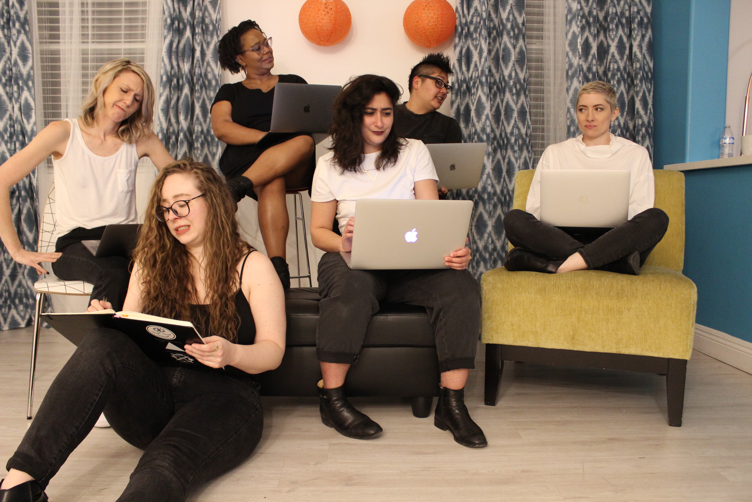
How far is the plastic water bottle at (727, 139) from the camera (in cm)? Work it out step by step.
Edges: (726, 124), (726, 158)
True size ≈ 16.1 cm
Size in the image = 158 − 124 = 34 px
Focal length ≈ 540 px
Depth = focal length × true size ÷ size in the image = 540 × 16.1 ÷ 34 = 255.7 cm
